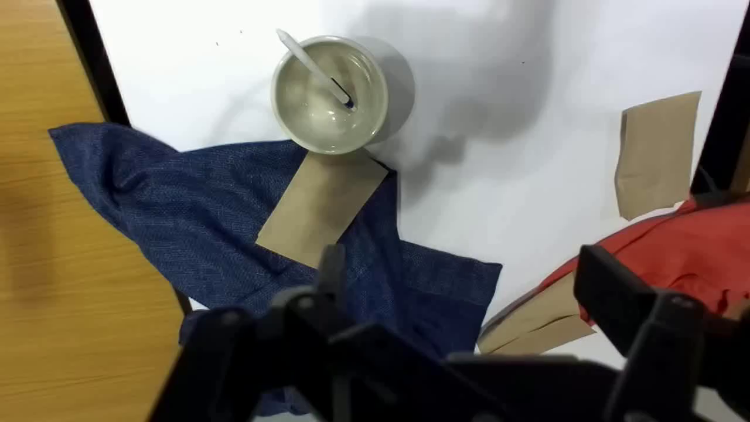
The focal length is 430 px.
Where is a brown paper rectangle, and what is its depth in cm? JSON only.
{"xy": [322, 202], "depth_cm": 57.8}
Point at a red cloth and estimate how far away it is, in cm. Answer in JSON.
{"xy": [679, 261], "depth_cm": 62.0}
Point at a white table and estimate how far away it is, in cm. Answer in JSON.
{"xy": [574, 187], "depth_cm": 61.5}
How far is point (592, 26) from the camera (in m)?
0.510
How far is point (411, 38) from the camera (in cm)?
50.4
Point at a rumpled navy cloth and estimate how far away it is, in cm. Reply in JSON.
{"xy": [217, 217], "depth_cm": 57.1}
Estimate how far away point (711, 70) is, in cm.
54.5
